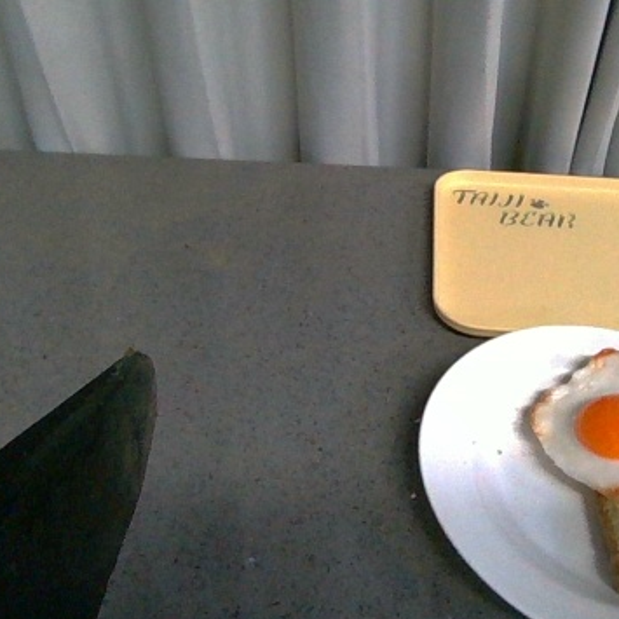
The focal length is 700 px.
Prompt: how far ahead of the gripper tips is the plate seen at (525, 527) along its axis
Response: Still 5.9 in.

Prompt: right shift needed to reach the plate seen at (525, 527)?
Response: Yes.

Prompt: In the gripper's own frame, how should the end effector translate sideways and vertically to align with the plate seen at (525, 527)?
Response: Move 2.8 in to the right and 9.2 in down.

